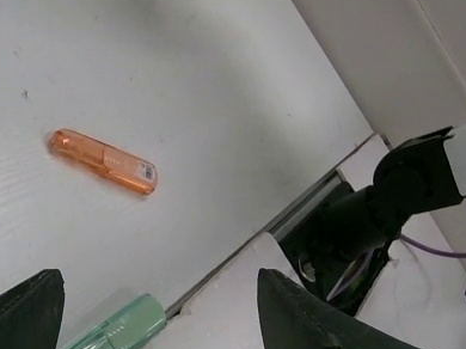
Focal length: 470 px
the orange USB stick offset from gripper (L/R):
Left by 41 millimetres
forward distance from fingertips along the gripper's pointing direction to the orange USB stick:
166 millimetres
